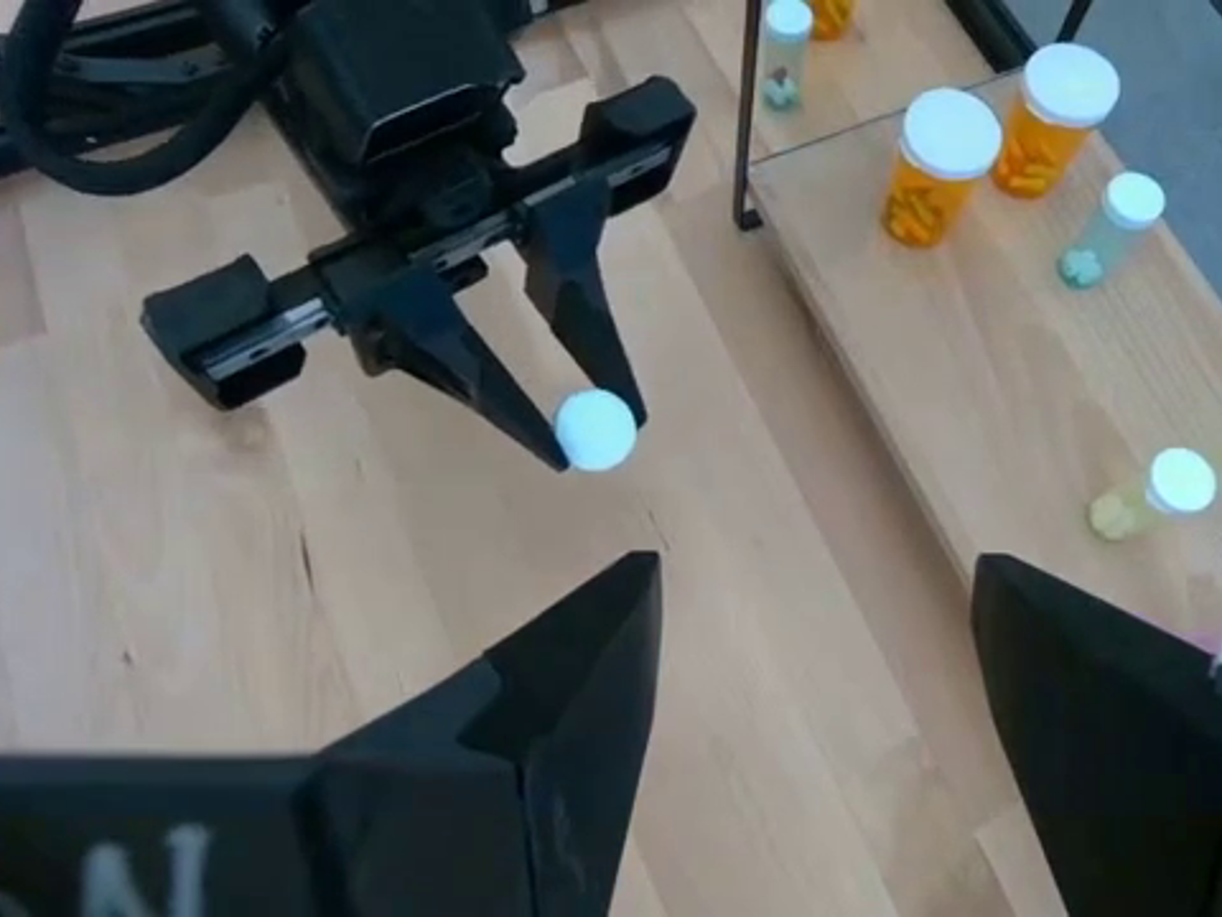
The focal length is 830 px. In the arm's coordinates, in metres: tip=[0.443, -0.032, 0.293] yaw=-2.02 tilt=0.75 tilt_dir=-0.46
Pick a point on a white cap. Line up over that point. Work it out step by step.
White cap: pixel (591, 429)
Going straight down, the gripper lands at: (750, 725)
Error right in the picture ≈ -0.057 m
Error up in the picture ≈ 0.080 m
Picture right, in the arm's axes = (cos(yaw), sin(yaw)) = (cos(-2.02), sin(-2.02)) = (-0.434, -0.901)
Picture up, in the arm's axes = (-sin(yaw), cos(yaw)) = (0.901, -0.434)
Move = error right × picture right + error up × picture up = -0.057 × (-0.434, -0.901) + 0.080 × (0.901, -0.434) = (0.097, 0.017) m
Goal = tip + move = (0.443, -0.032) + (0.097, 0.017) = (0.540, -0.015) m
Length of the move = √(0.097² + 0.017²) = 0.098 m
Lined up already (within 0.02 m)? 0.098 ≥ 0.02, so no
